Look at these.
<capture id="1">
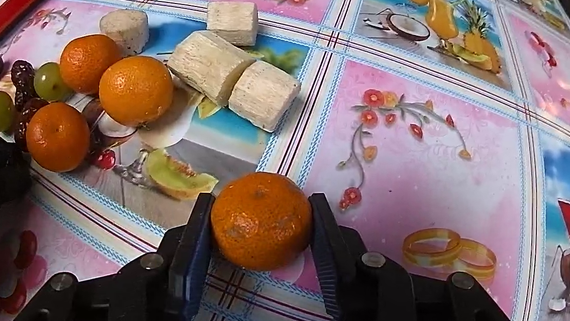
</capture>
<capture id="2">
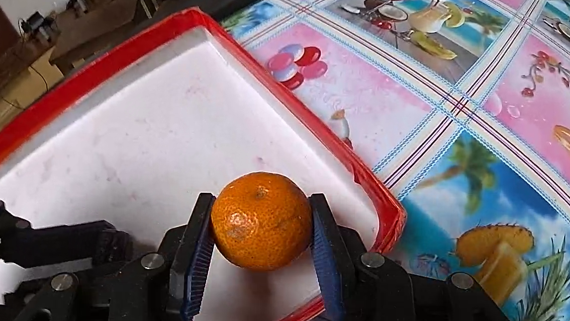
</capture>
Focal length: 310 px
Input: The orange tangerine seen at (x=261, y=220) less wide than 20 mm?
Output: Nope
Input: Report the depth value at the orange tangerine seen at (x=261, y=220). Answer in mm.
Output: Approx. 98 mm
